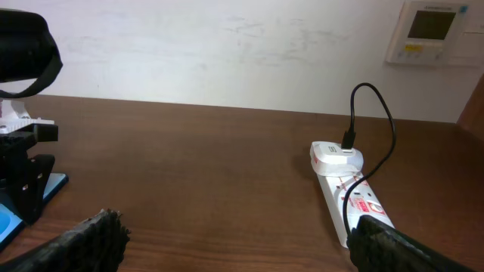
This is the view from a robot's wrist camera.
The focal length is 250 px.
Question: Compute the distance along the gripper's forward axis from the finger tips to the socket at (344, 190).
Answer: About 20.1 centimeters.

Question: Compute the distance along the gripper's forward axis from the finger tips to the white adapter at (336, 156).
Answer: About 23.5 centimeters.

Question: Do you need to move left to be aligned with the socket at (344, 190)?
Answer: No.

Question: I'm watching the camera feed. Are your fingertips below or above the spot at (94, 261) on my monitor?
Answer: Above.

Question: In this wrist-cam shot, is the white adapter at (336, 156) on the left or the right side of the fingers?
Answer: Right.

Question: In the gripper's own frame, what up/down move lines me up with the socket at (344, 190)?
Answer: 13.5 centimeters down.

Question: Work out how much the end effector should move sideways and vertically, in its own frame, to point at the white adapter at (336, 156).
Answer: 13.7 centimeters to the right, then 10.2 centimeters down.

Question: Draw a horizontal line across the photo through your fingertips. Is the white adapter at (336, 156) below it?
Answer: No.

